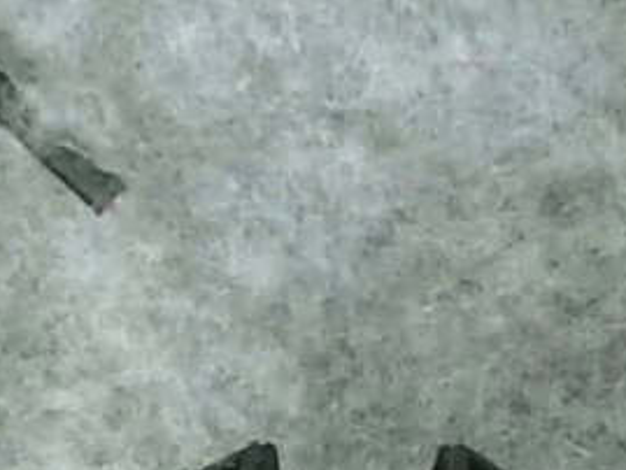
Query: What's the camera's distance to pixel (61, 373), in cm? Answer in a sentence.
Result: In this image, the depth of pixel (61, 373) is roughly 14.6 cm.
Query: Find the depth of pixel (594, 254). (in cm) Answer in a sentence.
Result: Pixel (594, 254) appears at a camera distance of 14.6 cm.
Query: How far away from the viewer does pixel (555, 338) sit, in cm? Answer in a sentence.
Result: The z-distance from the camera to pixel (555, 338) is 14.5 cm.
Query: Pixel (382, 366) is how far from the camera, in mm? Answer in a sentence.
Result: The camera is separated from pixel (382, 366) by 145 mm.
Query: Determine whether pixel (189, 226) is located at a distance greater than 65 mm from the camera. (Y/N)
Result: Y.
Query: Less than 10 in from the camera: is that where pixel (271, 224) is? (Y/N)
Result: Y.
